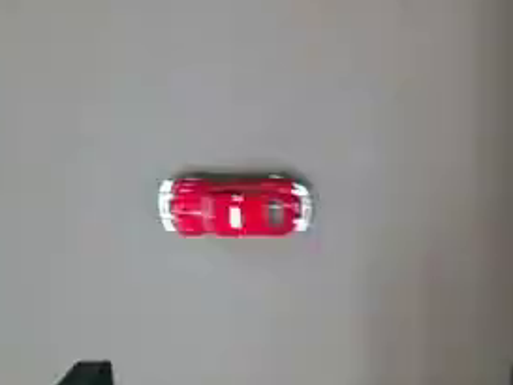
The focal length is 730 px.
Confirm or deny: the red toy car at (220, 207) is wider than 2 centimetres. Yes
